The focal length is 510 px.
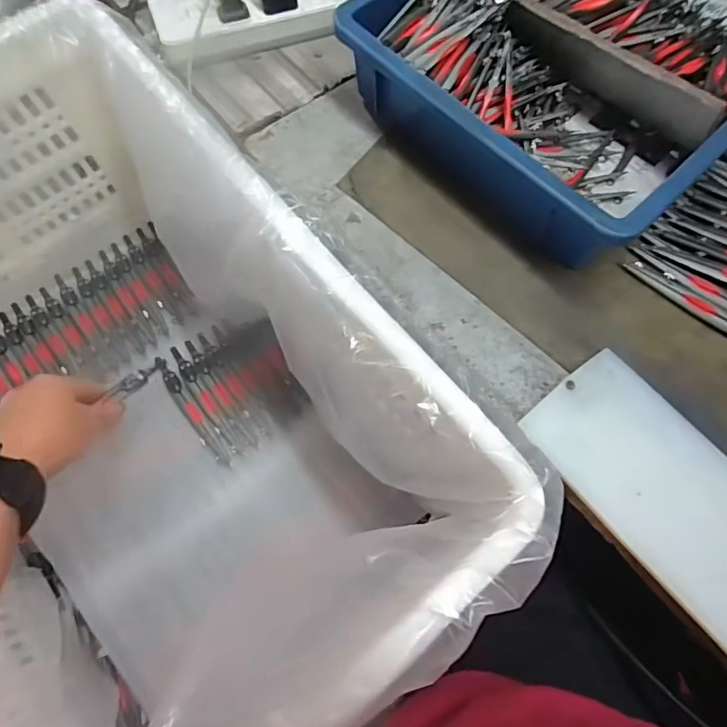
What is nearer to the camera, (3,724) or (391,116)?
(3,724)

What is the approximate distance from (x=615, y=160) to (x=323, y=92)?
0.878 feet

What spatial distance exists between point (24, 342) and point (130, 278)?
0.383 feet

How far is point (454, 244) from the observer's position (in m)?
0.40

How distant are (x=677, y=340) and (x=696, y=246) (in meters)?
0.08

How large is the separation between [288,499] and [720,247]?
16.31 inches

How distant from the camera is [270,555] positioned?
0.45m

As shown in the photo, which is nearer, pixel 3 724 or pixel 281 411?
pixel 3 724

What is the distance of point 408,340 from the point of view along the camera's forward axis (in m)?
0.27

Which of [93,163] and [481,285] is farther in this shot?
[93,163]

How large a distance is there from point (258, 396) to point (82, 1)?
34.3 cm

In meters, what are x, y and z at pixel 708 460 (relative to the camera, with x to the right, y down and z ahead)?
(0.228, 0.063, 0.334)

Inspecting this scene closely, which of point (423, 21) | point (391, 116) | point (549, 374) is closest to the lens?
point (549, 374)

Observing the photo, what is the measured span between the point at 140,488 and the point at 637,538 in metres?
0.40

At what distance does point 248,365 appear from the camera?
50.7 centimetres

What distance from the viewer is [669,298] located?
15.18 inches

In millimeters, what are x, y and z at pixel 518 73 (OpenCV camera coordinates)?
(134, -251, 419)

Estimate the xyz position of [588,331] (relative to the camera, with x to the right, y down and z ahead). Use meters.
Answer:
(0.168, -0.025, 0.374)

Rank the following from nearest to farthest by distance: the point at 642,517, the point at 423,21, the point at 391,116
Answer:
the point at 642,517
the point at 423,21
the point at 391,116

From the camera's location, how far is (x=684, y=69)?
0.40 metres

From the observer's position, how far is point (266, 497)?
471 mm

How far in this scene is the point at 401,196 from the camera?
415 mm

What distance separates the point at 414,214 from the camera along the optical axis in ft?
1.35
